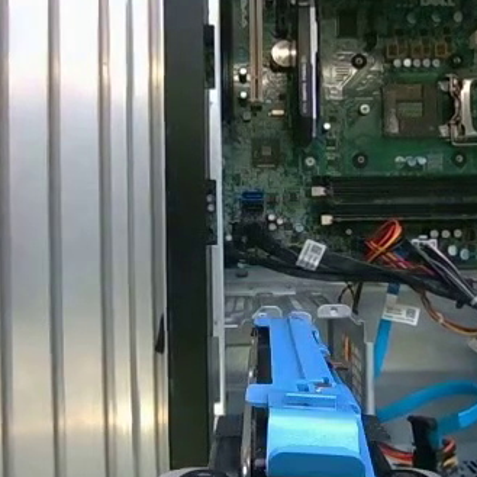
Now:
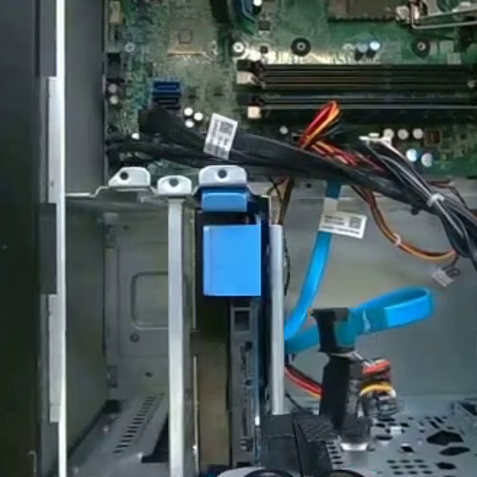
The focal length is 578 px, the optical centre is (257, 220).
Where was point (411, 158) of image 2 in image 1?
[452, 254]
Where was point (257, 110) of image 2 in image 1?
[329, 218]
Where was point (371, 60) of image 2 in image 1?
[419, 172]
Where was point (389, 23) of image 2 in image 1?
[432, 139]
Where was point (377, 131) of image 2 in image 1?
[425, 232]
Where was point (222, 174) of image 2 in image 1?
[334, 310]
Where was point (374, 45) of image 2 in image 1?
[421, 160]
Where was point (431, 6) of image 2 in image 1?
[468, 127]
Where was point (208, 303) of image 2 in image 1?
hidden
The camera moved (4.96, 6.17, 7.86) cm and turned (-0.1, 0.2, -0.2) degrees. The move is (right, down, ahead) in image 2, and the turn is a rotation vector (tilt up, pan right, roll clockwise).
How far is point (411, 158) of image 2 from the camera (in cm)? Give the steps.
Match in image 1: (452, 254)
Lens distortion: small
With the camera's turn undone = (452, 254) rotated by (0.1, -0.2, 0.2) degrees = (450, 254)
Parallax in y = 254 − 158 = 96 px
Pixels from centre = 254 − 220 = 34 px
Depth = (focal length × move down − pixels from centre × move ahead) ÷ parallax = (578 × 6.17 − 34 × 7.86) ÷ 96 = (3566.26 − 267.24) ÷ 96 = 3299.02 ÷ 96 = 34.4 cm
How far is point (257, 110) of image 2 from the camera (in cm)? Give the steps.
Match in image 1: (329, 218)
Lens distortion: small
With the camera's turn undone = (329, 218) rotated by (0.1, -0.2, 0.2) degrees = (327, 217)
Parallax in y = 217 − 110 = 107 px
Pixels from centre = 217 − 220 = -3 px
Depth = (focal length × move down − pixels from centre × move ahead) ÷ parallax = (578 × 6.17 − (-3) × 7.86) ÷ 107 = (3566.26 − (-23.58)) ÷ 107 = 3589.84 ÷ 107 = 33.5 cm
